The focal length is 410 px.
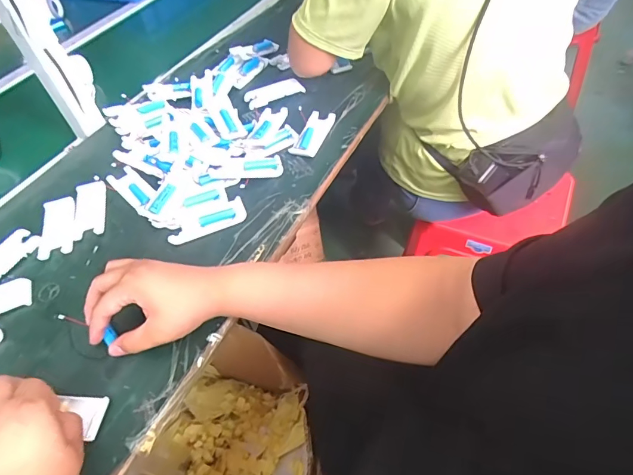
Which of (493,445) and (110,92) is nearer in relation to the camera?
(493,445)

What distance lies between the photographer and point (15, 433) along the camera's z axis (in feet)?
1.033

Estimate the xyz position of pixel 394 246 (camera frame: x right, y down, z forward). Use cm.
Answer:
(28.2, 3.4, 149.1)

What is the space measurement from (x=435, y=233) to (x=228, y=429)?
0.589 meters

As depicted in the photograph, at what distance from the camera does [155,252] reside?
1.755 ft

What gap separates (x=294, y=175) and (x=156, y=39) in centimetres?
85.9

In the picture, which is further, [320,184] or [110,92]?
[110,92]

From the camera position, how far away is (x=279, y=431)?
0.778 m

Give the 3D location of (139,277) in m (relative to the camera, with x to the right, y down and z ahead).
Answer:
(-0.181, 0.040, 0.418)

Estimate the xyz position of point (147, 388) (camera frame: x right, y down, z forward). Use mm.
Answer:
(-174, 155, 421)

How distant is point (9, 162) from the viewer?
711 mm

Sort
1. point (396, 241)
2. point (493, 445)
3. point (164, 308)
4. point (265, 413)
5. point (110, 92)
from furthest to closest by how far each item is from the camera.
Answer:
point (396, 241)
point (110, 92)
point (265, 413)
point (164, 308)
point (493, 445)

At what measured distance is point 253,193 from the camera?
0.573 metres

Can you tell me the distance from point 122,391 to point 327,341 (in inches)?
8.62

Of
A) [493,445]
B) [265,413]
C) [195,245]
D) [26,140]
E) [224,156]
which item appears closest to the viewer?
[493,445]

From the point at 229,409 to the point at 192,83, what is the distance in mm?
647

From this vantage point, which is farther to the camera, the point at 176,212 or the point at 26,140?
the point at 26,140

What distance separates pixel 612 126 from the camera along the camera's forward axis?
1606 mm

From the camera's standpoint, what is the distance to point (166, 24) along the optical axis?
1.184 metres

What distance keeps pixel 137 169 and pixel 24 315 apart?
0.807 feet

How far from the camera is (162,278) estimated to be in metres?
0.418

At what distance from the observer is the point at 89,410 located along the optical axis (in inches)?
15.86

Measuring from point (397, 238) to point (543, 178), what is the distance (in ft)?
2.550
